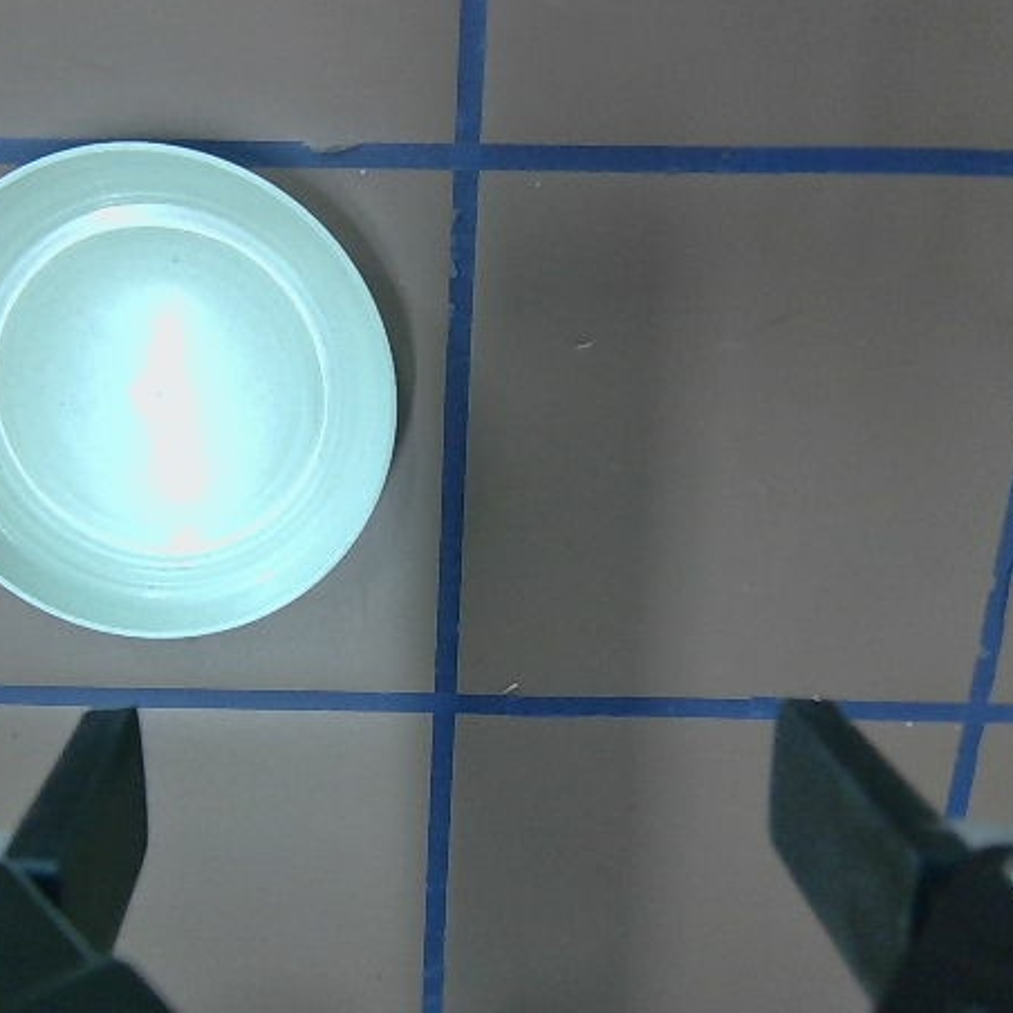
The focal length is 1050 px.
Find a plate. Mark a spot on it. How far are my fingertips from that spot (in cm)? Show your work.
Where the fingertips would meet: pixel (456, 726), depth ≈ 15.9 cm
Plate: pixel (146, 391), depth ≈ 43.0 cm
Forward = object depth - fingertip depth = 43.0 - 15.9 = 27.1 cm
Right of the fingertips ≈ -10.7 cm
Down from the fingertips ≈ -7.2 cm
Straight-line distance = √(forward² + right² + down²) = √(27.1² + (-10.7)² + (-7.2)²) = 30.0 cm
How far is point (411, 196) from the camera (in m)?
0.411
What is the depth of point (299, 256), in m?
0.406
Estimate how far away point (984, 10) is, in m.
0.388
